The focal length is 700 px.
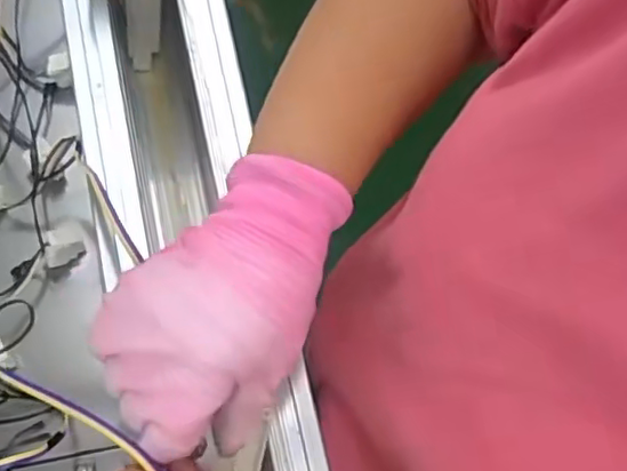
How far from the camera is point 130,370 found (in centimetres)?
27.5

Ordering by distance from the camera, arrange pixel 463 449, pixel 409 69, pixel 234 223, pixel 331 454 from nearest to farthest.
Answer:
pixel 463 449
pixel 234 223
pixel 409 69
pixel 331 454

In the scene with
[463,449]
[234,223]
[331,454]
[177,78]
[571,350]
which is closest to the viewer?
[571,350]

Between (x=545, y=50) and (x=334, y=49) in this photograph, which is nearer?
(x=545, y=50)

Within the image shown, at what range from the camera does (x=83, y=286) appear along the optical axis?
626 mm

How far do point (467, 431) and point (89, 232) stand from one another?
1.422 ft

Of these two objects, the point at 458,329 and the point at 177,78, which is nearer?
the point at 458,329

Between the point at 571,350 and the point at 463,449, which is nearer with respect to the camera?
the point at 571,350

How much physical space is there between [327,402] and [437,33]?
19.2 cm

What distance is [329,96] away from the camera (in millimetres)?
329

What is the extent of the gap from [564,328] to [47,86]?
0.489 meters

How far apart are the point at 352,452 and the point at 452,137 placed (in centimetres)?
16.3

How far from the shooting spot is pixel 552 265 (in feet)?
0.749

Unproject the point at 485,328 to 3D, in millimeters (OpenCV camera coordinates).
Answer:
(58, 33, 243)

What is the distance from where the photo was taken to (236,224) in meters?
0.301

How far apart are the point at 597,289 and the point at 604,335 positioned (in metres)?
0.014

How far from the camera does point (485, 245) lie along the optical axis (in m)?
0.248

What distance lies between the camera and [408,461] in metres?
0.281

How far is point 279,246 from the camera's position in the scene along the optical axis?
0.976 feet

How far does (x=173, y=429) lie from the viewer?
270 millimetres

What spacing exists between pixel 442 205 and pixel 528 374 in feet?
0.242

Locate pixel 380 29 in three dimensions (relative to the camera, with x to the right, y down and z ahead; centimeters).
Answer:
(2.8, -8.9, 32.8)

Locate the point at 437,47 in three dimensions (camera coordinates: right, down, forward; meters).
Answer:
(0.054, -0.083, 0.337)
